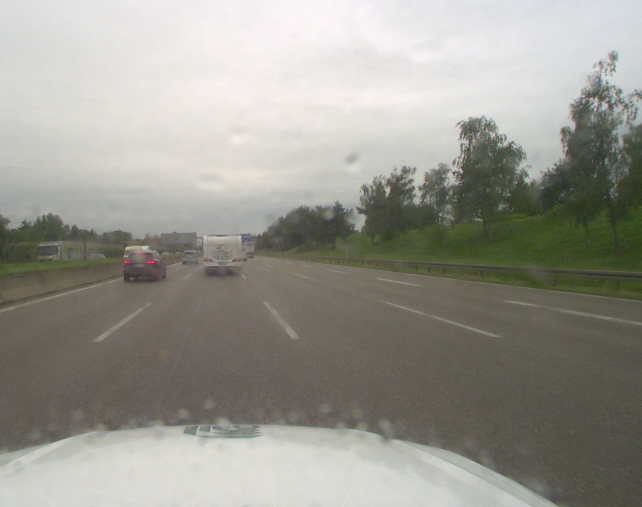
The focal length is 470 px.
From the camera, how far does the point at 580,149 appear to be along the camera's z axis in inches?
1263

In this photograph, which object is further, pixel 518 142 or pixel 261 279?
pixel 518 142

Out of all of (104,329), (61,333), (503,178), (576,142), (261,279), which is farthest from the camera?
(503,178)

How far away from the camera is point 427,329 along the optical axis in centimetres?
974

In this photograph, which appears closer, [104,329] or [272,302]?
[104,329]

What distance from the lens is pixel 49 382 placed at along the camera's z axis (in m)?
4.95

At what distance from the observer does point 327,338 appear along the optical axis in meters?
8.38

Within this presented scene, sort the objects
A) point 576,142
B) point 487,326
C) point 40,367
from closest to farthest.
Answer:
point 40,367 → point 487,326 → point 576,142

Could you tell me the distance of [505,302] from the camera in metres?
14.9

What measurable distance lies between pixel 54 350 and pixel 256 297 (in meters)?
9.22

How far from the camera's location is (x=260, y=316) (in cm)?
1084

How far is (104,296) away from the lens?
14864mm

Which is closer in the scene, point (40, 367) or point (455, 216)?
point (40, 367)

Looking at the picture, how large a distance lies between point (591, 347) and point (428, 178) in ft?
162

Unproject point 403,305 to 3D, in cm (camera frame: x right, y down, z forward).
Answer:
(203, 141, 1355)

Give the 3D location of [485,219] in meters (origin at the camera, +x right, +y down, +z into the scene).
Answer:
(16.06, -3.43, 53.45)

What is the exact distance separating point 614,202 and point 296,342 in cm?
3084

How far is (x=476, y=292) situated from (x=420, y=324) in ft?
27.6

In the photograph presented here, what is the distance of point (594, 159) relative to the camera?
32549mm

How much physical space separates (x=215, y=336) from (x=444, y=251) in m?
48.5

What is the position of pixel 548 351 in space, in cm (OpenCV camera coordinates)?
(322, 144, 791)

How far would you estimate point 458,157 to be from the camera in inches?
2025

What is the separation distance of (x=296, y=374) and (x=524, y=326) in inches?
247
